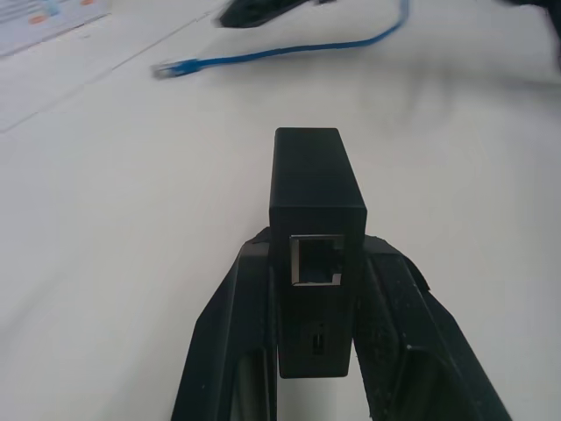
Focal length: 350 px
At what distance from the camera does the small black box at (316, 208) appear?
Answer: Close to 3 in.
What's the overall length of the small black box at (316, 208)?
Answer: Approximately 3 in.
